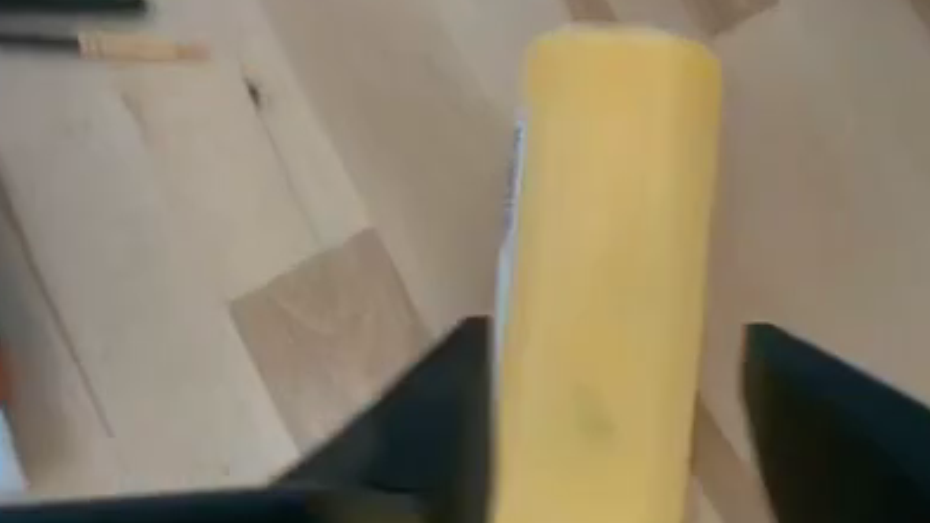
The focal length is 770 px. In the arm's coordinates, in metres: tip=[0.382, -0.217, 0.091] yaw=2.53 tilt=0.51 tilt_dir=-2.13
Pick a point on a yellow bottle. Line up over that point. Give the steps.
Yellow bottle: at (599, 301)
Going straight down, the gripper lands at: (633, 357)
Gap right in the picture ≈ -0.007 m
Gap up in the picture ≈ 0.011 m
Picture right, in the arm's axes = (cos(yaw), sin(yaw)) = (cos(2.53), sin(2.53)) = (-0.819, 0.574)
Picture up, in the arm's axes = (-sin(yaw), cos(yaw)) = (-0.574, -0.819)
Move = gap right * picture right + gap up * picture up = -0.007 * (-0.819, 0.574) + 0.011 * (-0.574, -0.819) = (-0.001, -0.013) m
Target = tip + move = (0.382, -0.217) + (-0.001, -0.013) = (0.381, -0.230) m
Distance to move = sqrt((-0.001)^2 + (-0.013)^2) = 0.013 m
Lined up before moving (within 0.02 m)? 0.013 < 0.02, so yes
